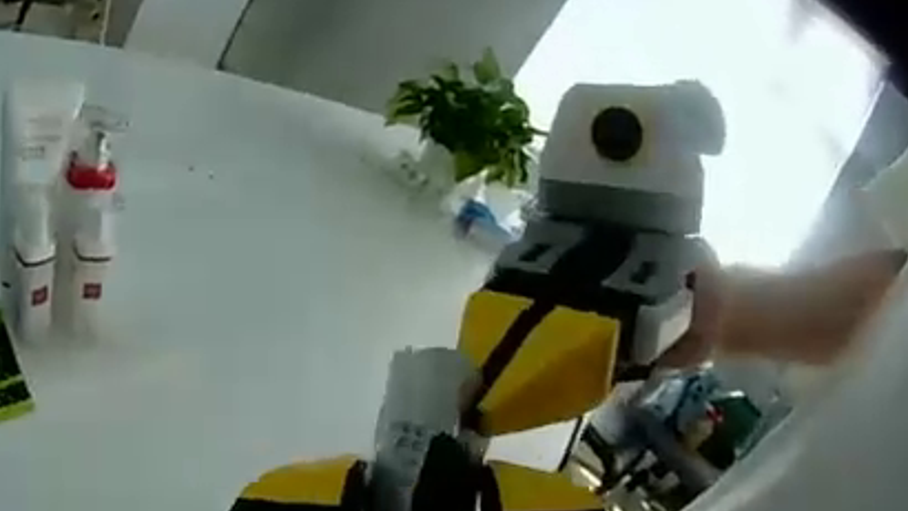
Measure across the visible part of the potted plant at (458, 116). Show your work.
Actual size ≈ 32.5 cm
Endpoints: (431, 73), (502, 185)
Size in pixels = sqrt((502 - 431)^2 + (185 - 73)^2) = 133 px
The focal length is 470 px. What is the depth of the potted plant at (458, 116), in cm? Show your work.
Depth = focal length * actual size / size in pixels = 470 * 32.5 / 133 = 114.8 cm
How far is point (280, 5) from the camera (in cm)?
299.9
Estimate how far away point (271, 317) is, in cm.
45.2
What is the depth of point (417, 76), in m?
2.63
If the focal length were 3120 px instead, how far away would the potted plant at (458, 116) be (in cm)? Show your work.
Depth = focal length * actual size / size in pixels = 3120 * 32.5 / 133 = 762.4 cm
